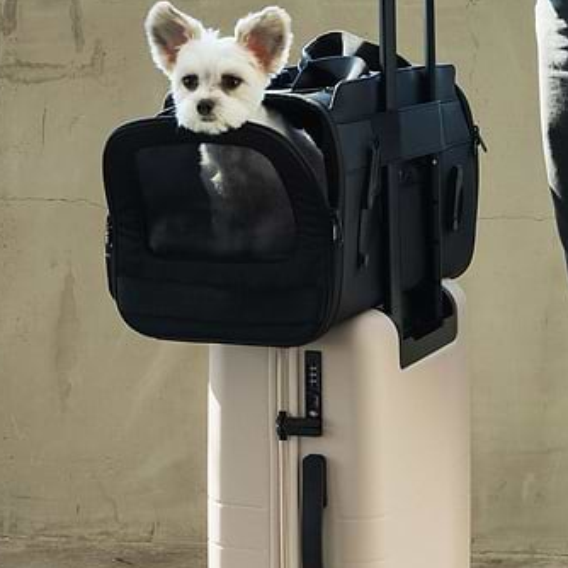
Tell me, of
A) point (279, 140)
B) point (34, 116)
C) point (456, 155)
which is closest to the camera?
point (279, 140)

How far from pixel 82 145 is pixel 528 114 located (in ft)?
2.37

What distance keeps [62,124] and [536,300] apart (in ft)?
2.69

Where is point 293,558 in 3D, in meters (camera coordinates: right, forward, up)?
(0.01, 1.60, -0.29)

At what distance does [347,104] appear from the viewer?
5.05ft

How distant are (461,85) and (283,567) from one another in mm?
1060

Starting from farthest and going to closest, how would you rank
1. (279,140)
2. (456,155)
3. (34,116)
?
1. (34,116)
2. (456,155)
3. (279,140)

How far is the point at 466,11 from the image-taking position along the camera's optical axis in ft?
7.89

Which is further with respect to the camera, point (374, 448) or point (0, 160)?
point (0, 160)

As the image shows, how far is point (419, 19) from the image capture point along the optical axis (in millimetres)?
2409

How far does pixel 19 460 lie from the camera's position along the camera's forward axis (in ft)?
8.51

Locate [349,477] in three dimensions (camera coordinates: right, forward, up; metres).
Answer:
(0.07, 1.57, -0.20)

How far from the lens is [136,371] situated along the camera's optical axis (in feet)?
8.38

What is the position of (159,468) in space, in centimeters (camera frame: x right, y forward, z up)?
(-21, 256, -31)

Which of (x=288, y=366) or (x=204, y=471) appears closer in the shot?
(x=288, y=366)

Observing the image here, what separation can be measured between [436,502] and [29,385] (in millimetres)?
1056

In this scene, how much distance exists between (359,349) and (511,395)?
3.12ft

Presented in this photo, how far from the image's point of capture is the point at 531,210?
2418mm

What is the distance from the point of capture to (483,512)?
2.46 metres

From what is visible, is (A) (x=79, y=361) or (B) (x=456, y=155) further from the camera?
(A) (x=79, y=361)

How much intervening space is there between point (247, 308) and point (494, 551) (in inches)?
43.0

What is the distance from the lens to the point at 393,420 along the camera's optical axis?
1.59 meters

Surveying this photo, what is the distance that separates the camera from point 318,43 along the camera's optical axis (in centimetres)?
175
